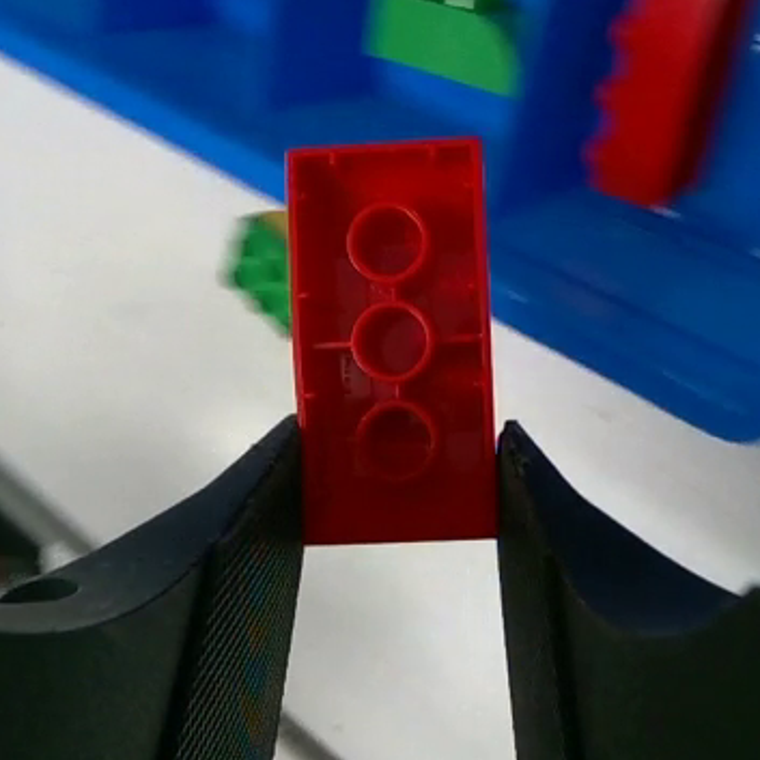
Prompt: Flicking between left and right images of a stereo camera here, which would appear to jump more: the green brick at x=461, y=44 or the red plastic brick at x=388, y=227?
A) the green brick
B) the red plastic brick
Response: B)

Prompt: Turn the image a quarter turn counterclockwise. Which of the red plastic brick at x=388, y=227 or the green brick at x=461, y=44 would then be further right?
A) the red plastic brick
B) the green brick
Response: A)

